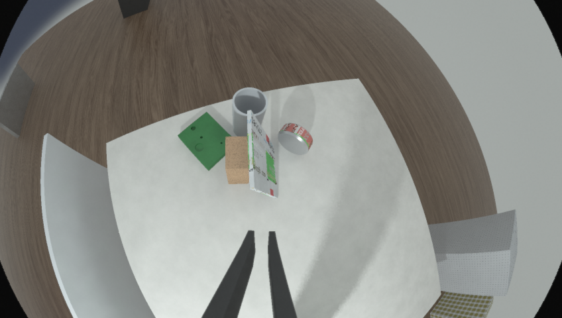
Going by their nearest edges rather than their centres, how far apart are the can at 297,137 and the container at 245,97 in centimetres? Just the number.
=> 4.6
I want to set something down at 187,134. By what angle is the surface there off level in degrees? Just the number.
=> 0
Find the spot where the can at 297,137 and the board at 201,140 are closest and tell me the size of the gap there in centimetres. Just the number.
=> 9.9
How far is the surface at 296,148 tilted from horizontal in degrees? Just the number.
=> 90
